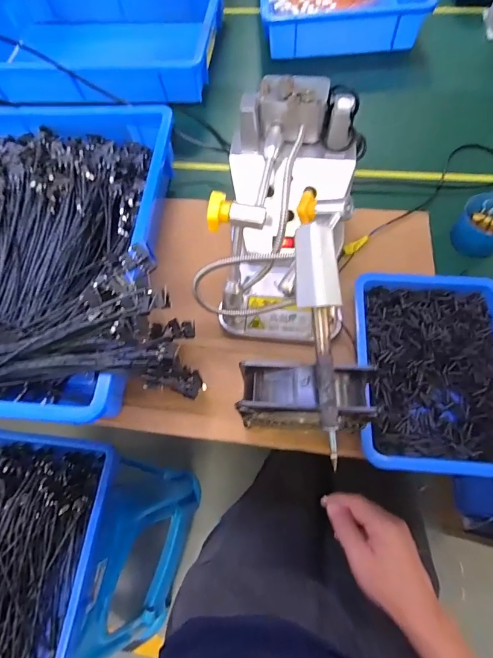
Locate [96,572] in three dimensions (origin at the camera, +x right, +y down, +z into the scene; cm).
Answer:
(-23.8, 38.3, 64.4)

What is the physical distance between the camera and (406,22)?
586mm

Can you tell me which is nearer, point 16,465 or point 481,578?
point 16,465

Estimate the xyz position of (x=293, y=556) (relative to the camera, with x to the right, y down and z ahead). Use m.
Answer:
(0.065, 0.303, 0.539)

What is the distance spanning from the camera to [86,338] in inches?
15.18

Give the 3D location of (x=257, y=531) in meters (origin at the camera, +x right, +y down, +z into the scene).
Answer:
(0.018, 0.298, 0.597)

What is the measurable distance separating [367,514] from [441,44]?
2.711 ft

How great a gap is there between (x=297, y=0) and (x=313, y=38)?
120mm

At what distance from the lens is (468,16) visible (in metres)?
0.670

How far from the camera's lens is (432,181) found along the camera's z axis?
53.2 centimetres

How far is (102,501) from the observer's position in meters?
0.606

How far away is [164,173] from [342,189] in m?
0.255

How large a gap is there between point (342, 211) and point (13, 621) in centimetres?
70.7

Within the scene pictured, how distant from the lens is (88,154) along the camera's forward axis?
0.481 metres

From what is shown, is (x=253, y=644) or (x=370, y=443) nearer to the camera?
(x=370, y=443)

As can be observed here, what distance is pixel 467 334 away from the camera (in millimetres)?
431

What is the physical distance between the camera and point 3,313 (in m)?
0.461

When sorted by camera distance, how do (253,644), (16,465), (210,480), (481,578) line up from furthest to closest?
(481,578), (210,480), (16,465), (253,644)

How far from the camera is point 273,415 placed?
0.325 meters

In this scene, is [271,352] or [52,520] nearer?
[271,352]

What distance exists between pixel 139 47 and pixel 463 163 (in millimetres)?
614

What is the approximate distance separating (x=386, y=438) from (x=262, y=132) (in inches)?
14.08

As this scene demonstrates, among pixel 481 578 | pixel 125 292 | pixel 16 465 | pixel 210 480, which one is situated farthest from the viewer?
pixel 481 578
